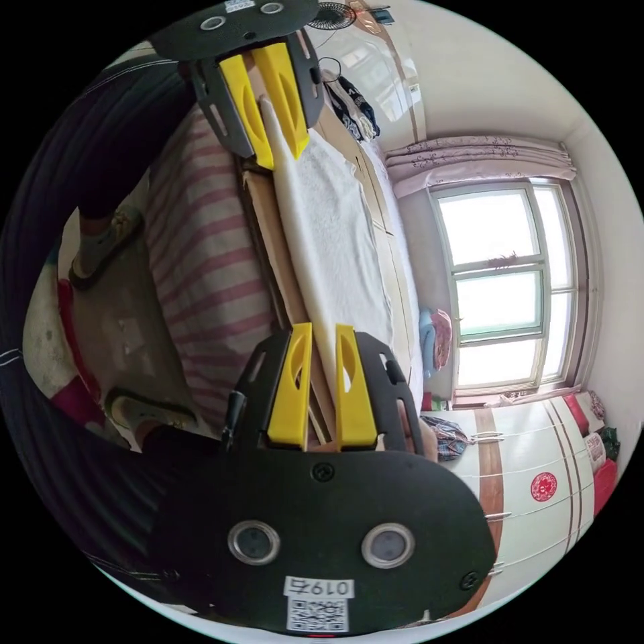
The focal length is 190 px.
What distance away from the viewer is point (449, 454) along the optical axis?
3.812 metres

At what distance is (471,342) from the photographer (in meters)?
5.582
